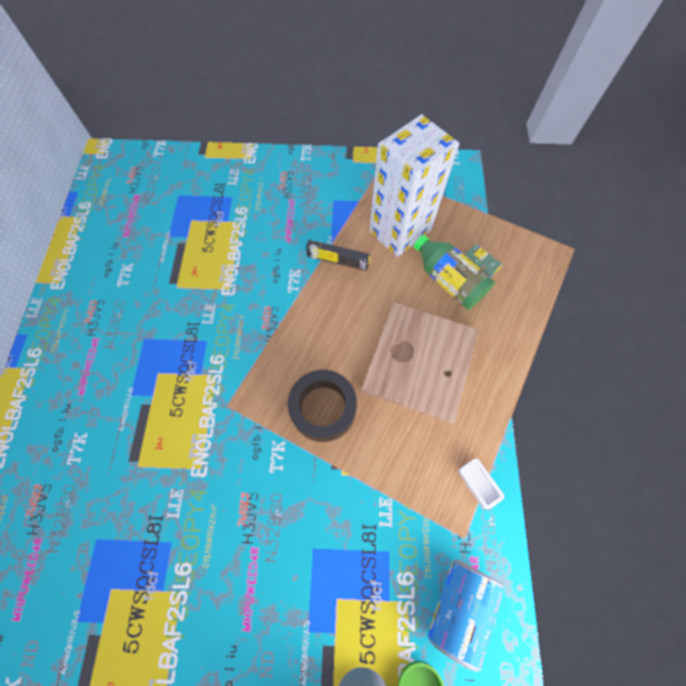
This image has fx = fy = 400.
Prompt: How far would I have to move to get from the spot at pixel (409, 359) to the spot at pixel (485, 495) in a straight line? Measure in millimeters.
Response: roughly 253 mm

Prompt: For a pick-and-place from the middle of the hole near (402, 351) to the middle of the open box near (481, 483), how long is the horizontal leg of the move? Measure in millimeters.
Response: roughly 250 mm

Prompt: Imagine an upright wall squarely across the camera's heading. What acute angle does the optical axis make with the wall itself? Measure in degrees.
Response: roughly 22 deg

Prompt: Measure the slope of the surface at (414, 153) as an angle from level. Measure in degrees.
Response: roughly 0 deg

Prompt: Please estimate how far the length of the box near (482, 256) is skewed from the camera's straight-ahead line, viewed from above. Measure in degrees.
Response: roughly 46 deg

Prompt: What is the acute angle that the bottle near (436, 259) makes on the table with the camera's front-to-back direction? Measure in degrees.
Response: roughly 41 deg

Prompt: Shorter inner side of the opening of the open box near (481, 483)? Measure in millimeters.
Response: roughly 28 mm

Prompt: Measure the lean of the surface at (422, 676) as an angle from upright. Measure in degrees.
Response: roughly 90 deg

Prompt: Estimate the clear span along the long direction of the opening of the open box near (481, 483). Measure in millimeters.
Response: roughly 63 mm

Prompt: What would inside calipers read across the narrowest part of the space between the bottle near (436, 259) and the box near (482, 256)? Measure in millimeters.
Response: roughly 17 mm

